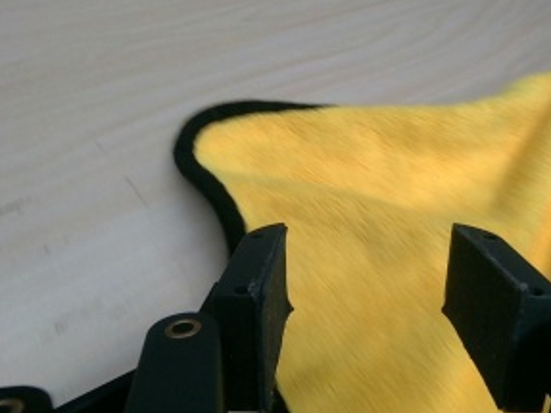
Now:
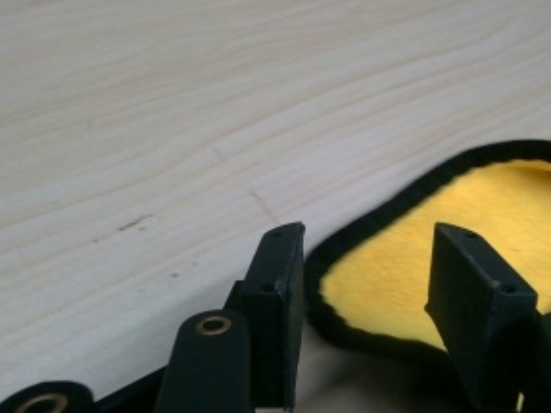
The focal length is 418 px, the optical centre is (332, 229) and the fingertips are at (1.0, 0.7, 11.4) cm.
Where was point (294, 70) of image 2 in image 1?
[181, 72]
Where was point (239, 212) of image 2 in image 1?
[113, 196]
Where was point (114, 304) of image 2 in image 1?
out of view
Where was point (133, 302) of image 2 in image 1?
[7, 273]
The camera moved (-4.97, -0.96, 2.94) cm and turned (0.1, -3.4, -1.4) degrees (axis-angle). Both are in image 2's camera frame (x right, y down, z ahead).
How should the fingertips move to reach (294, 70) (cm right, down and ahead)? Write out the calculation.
Match in image 1: (181, 72)
Lens distortion: small
Corrected for the turn = (181, 72) rotated by (-0.1, 3.4, 1.4) degrees = (212, 73)
Parallax in x = 212 - 294 = -82 px
Pixels from centre = 212 - 332 = -120 px
Depth = (focal length · move right - pixels from centre · move ahead) / parallax = (418 · (-4.97) - (-120) · 2.94) / (-82) = (-2077.46 - (-352.8)) / (-82) = -1724.66 / (-82) = 21.0 cm
Right of the camera = (x - centre x) · depth / focal length = (294 - 332) · 21.0 / 418 = -1.9 cm
Down from the camera = (y - centre y) · depth / focal length = (70 - 229) · 21.0 / 418 = -8.0 cm
From the fingertips = (right, down, depth) - fingertips = (-1.9, -8.0, 21.0) - (1.0, 0.7, 11.4) = (-2.9, -8.7, 9.6) cm
Would the fingertips close on that exact spot? no
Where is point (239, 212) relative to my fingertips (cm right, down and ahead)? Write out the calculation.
Match in image 1: (113, 196)
Lens distortion: small
Corrected for the turn = (113, 196) rotated by (-0.1, 3.4, 1.4) degrees = (145, 193)
Parallax in x = 145 - 239 = -94 px
Pixels from centre = 145 - 332 = -187 px
Depth = (focal length · move right - pixels from centre · move ahead) / parallax = (418 · (-4.97) - (-187) · 2.94) / (-94) = (-2077.46 - (-549.78)) / (-94) = -1527.68 / (-94) = 16.3 cm
Right of the camera = (x - centre x) · depth / focal length = (239 - 332) · 16.3 / 418 = -3.6 cm
Down from the camera = (y - centre y) · depth / focal length = (212 - 229) · 16.3 / 418 = -0.7 cm
From the fingertips = (right, down, depth) - fingertips = (-3.6, -0.7, 16.3) - (1.0, 0.7, 11.4) = (-4.6, -1.4, 4.9) cm
Would the fingertips close on that exact spot? no
